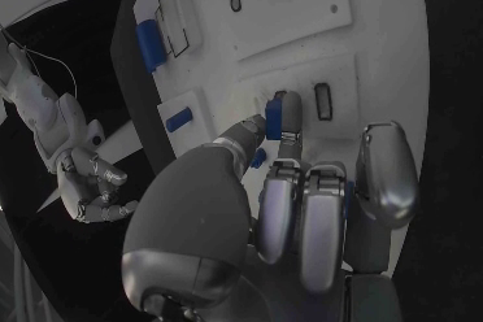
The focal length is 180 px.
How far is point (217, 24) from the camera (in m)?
0.167
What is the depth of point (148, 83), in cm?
34.5
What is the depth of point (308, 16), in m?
0.105
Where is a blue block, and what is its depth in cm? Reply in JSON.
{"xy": [151, 44], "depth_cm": 22.1}
